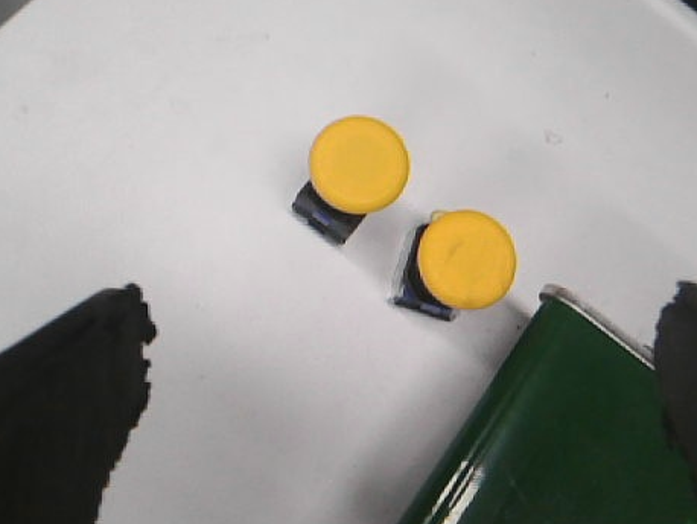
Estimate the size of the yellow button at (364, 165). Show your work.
Physical span ≈ 3.7 cm
Edges: (309, 165), (408, 165)
Apparent span = 408 − 309 = 99 px
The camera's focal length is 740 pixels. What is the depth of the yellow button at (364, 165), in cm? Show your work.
Distance from the camera = focal length × physical span ÷ apparent span = 740 × 3.7 ÷ 99 = 27.7 cm
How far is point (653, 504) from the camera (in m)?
0.273
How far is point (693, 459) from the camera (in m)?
0.094
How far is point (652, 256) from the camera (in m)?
0.373
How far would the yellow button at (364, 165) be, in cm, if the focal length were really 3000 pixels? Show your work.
Distance from the camera = focal length × physical span ÷ apparent span = 3000 × 3.7 ÷ 99 = 112.1 cm
